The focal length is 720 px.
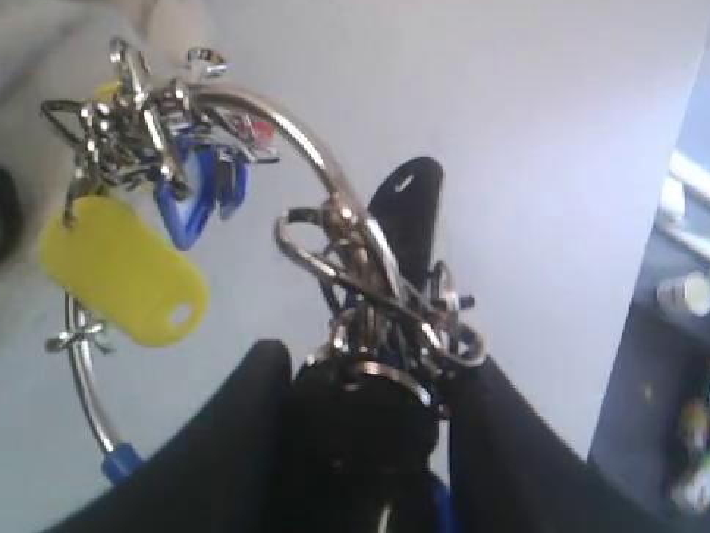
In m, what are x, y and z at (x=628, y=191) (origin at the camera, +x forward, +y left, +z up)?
(0.557, -0.213, 0.058)

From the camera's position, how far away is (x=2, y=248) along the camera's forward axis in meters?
0.28

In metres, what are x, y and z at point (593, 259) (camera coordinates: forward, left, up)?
(0.533, -0.176, 0.006)

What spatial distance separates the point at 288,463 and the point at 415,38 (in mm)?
461

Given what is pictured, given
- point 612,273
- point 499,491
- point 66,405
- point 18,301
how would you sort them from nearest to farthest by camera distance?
point 499,491
point 18,301
point 66,405
point 612,273

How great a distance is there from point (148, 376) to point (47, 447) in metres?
0.06

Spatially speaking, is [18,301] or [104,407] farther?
[104,407]

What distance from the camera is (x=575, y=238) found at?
53.0cm

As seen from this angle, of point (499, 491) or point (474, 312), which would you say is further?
point (474, 312)

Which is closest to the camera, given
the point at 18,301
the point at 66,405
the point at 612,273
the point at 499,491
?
the point at 499,491

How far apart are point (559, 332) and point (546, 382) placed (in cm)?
3.7

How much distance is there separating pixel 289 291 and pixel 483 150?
0.18m

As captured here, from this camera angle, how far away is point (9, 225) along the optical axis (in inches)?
10.79

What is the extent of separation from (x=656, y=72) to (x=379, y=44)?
0.26 metres

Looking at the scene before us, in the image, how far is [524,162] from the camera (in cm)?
52.2

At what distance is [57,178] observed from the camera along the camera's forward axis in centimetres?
27.5

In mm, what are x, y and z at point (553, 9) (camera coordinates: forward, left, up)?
(558, -158, 203)

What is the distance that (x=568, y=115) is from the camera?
1.791 ft

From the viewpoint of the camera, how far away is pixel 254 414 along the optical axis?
0.09 meters

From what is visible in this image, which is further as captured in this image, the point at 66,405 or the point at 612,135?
the point at 612,135

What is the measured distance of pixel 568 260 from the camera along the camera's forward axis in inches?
20.62

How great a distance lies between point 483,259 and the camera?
495 mm

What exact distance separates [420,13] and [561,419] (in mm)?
300
